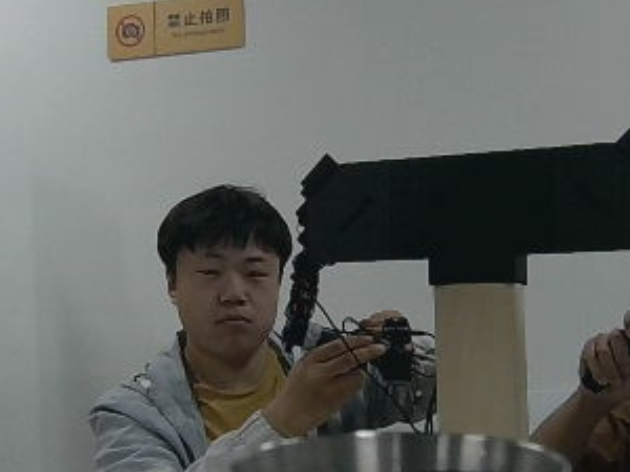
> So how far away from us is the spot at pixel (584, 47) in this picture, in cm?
234.9 cm.
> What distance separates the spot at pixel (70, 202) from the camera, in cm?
I'd say 269.7 cm.
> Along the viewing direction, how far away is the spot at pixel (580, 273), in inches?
About 91.9 in.
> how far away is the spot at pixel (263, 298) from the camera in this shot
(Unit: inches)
55.6 in.
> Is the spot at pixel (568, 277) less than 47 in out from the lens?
No
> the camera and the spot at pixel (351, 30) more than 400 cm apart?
No
